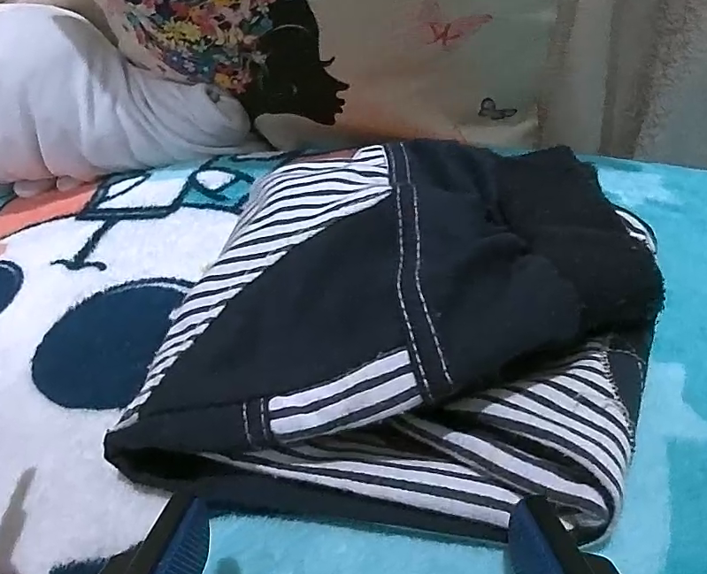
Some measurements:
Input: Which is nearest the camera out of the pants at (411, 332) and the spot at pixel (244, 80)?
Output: The pants at (411, 332), I think.
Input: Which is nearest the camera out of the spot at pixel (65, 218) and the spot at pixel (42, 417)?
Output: The spot at pixel (42, 417), I think.
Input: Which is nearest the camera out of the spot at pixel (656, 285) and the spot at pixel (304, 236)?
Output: The spot at pixel (656, 285), I think.
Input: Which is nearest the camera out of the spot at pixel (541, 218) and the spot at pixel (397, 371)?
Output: The spot at pixel (397, 371), I think.
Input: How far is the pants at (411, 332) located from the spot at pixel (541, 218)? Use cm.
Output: I'd say 6.2 centimeters.
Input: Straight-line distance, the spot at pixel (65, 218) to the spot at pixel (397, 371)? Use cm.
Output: Approximately 33.4 centimeters.
